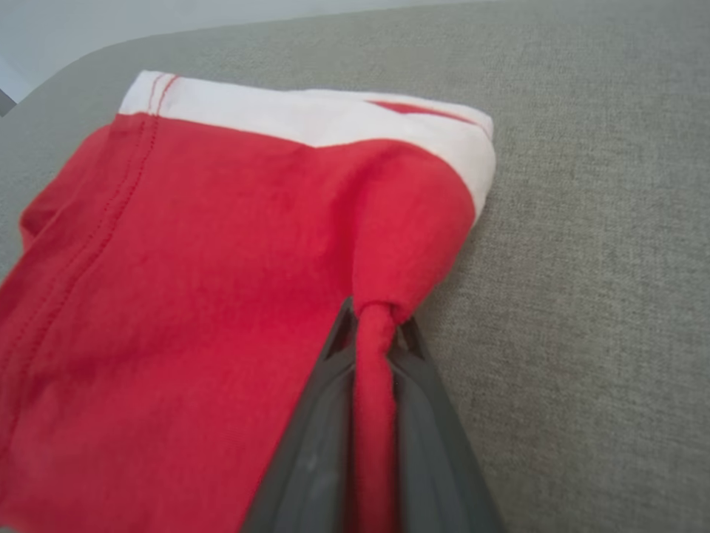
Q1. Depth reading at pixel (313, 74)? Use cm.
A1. 18.7 cm

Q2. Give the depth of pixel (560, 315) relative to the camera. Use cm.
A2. 9.3 cm

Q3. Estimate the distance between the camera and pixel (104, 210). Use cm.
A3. 15.6 cm

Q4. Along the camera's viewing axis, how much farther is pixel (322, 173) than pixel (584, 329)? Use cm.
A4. 4.9 cm

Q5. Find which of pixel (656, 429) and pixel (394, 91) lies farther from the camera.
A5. pixel (394, 91)

